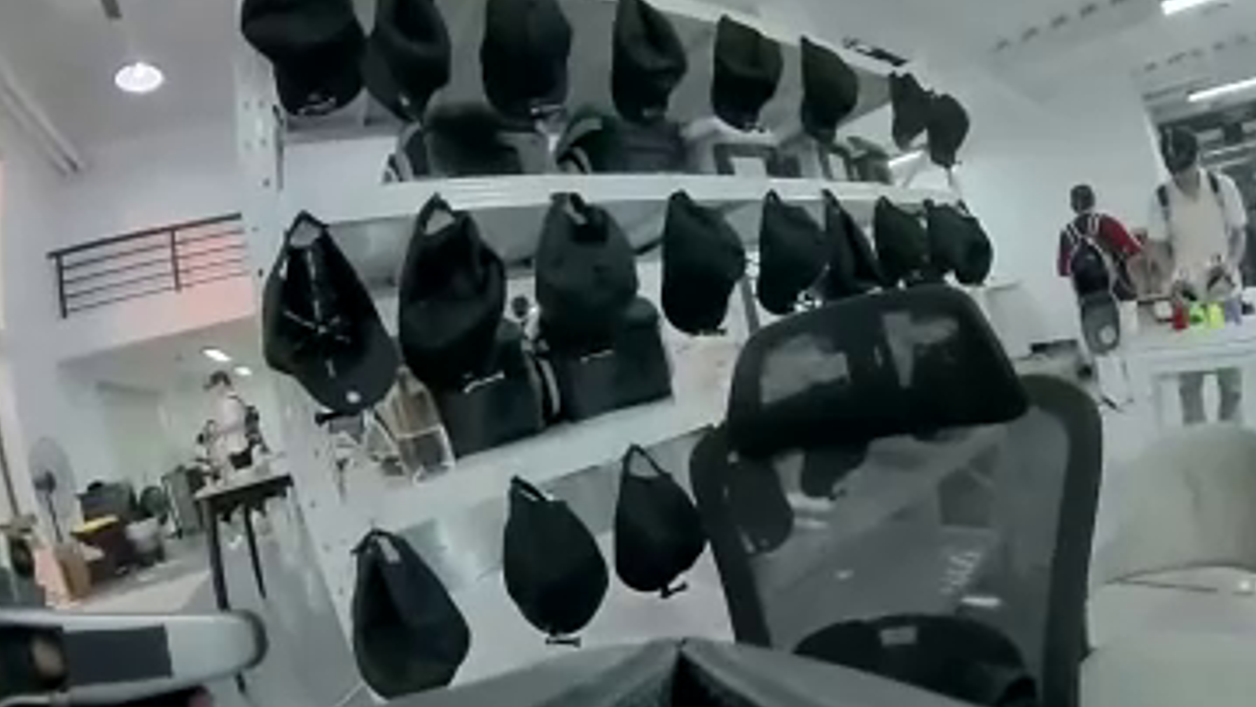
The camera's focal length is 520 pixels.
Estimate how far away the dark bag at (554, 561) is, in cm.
73.8
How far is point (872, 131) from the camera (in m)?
1.69
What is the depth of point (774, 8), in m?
2.61
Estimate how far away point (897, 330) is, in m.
0.60
